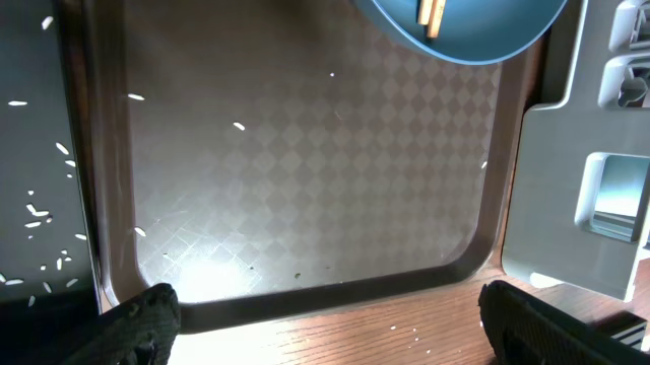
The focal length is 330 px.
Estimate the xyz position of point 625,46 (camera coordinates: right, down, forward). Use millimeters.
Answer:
(219, -101, 241)

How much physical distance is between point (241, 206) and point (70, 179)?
89 millimetres

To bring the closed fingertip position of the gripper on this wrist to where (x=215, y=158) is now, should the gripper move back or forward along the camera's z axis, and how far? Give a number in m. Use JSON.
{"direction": "forward", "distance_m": 0.100}

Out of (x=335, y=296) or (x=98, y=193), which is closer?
(x=98, y=193)

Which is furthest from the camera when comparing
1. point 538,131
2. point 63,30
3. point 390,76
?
point 538,131

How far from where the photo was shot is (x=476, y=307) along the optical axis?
1.085ft

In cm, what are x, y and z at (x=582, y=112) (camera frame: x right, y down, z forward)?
(20.2, -5.7, 25.9)

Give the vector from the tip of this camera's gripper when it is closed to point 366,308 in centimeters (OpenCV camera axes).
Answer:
(3.3, 7.0, 17.6)

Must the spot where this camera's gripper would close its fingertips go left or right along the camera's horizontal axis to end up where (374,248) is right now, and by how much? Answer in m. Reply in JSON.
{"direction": "right", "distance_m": 0.037}

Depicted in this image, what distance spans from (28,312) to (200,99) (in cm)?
14.4

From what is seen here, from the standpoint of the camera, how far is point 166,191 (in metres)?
0.188

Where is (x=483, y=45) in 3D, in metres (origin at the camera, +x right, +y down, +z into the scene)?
(0.106, -0.094, 0.222)

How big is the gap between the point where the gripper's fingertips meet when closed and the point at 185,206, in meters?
0.130

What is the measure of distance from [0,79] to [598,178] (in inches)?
15.08

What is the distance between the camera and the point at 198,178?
0.194 meters

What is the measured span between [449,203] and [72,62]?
269 millimetres

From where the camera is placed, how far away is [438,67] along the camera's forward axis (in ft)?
0.812

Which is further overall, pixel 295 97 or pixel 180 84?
pixel 295 97

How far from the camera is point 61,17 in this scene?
153 mm

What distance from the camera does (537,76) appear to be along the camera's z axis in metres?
0.295

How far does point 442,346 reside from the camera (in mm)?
321

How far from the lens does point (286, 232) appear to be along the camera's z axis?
0.737 ft

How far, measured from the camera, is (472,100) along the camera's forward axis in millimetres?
268

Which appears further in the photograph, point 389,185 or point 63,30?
point 389,185

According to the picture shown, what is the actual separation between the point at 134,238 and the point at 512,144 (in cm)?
29.7

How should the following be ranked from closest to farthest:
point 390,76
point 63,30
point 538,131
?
point 63,30 < point 390,76 < point 538,131
